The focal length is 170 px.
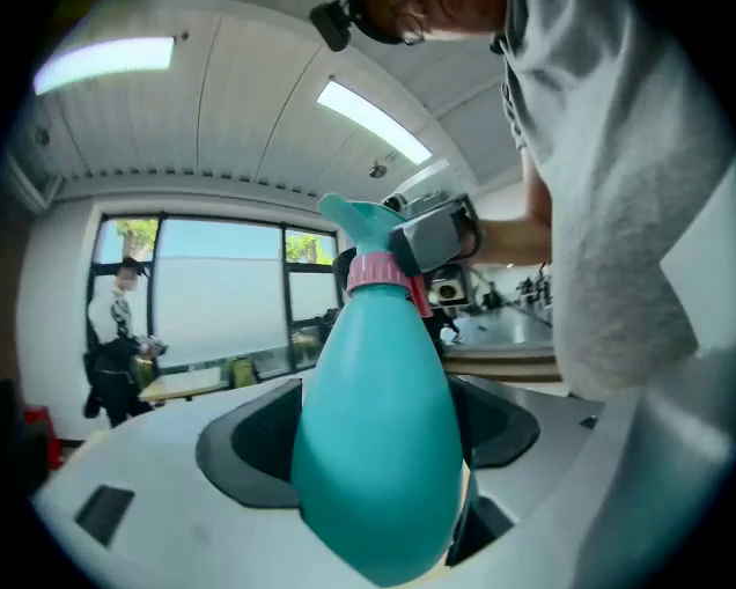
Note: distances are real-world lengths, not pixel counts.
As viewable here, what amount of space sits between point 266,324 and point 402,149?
2.54 m

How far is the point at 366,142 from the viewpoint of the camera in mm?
1543

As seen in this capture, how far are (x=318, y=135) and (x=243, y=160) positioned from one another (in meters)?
0.87

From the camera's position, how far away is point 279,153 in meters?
1.46

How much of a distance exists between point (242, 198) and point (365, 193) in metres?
1.73

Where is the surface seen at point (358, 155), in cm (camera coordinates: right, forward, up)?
(-12.1, 172.0, 161.6)

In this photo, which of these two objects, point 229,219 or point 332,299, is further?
point 332,299

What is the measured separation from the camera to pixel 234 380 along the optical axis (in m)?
1.57

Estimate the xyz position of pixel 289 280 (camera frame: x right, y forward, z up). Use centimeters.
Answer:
(-112.9, 241.1, 20.1)

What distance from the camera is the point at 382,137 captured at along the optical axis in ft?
3.85

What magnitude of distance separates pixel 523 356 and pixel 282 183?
12.359ft

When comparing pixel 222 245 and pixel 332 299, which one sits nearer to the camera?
pixel 222 245

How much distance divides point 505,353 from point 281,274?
3.28 m

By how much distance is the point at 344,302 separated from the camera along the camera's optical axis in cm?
294.9

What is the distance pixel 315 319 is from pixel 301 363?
684 millimetres

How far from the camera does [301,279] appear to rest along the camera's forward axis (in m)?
2.53

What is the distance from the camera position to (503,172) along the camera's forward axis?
198.6 cm

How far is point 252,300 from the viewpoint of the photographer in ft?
6.78

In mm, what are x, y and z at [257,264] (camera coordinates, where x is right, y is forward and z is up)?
(-1508, 2153, 410)

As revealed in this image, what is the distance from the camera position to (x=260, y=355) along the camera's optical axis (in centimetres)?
204.1
